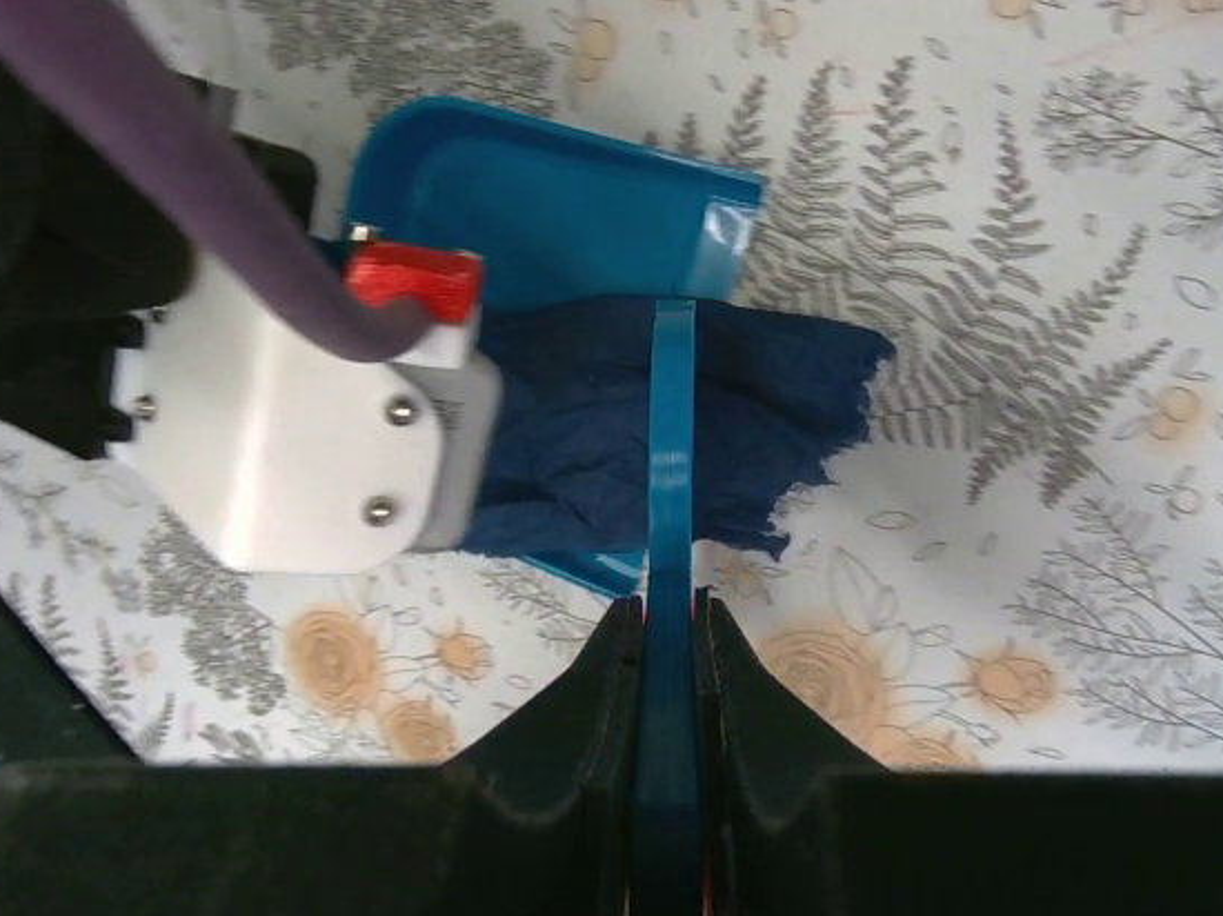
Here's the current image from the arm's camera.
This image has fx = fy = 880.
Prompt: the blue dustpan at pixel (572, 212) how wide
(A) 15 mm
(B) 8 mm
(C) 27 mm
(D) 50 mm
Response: D

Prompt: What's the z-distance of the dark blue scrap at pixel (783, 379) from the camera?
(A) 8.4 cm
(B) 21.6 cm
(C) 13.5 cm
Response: B

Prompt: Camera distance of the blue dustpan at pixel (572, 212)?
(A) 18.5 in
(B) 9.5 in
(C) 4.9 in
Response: B

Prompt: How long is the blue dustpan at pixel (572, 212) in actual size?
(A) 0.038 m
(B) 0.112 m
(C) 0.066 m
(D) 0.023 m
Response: B

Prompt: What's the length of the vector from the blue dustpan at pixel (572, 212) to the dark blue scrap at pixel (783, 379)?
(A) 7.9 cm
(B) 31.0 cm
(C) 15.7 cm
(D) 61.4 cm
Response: A

